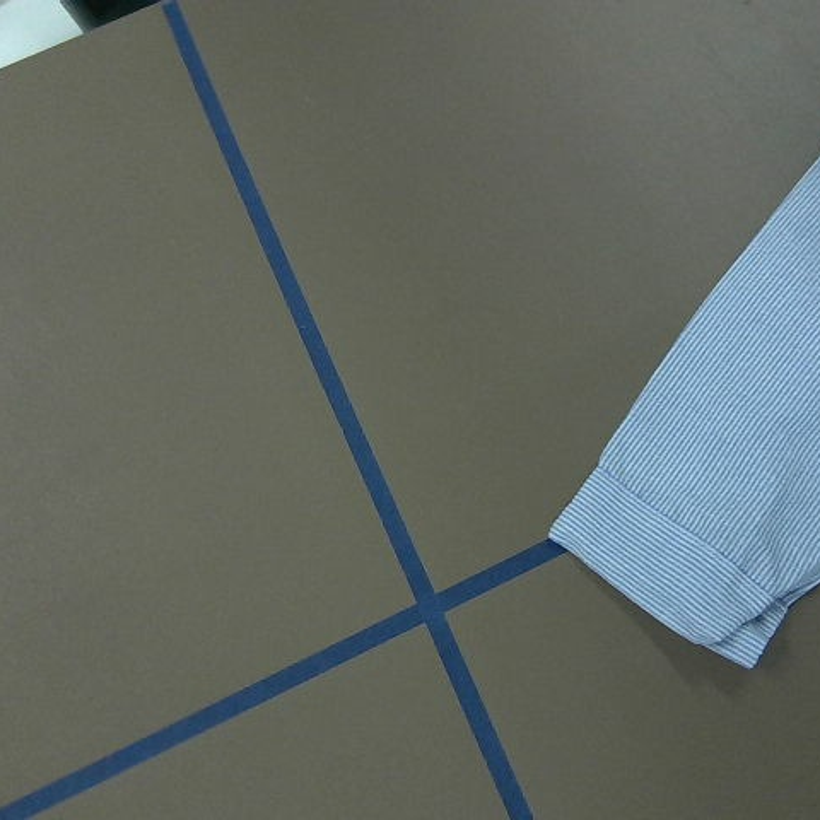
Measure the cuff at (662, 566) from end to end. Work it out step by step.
Real size: about 11.4 cm
Opposite edges: (571, 502), (768, 641)
Size in pixels = sqrt((768 - 571)^2 + (641 - 502)^2) = 241 px
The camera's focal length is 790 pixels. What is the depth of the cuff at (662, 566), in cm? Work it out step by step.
Depth = focal length * real size / size in pixels = 790 * 11.4 / 241 = 37.4 cm
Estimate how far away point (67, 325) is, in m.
0.434
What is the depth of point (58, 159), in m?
0.459
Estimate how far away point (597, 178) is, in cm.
44.9
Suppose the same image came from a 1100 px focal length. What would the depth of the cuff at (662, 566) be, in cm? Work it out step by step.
Depth = focal length * real size / size in pixels = 1100 * 11.4 / 241 = 52.0 cm
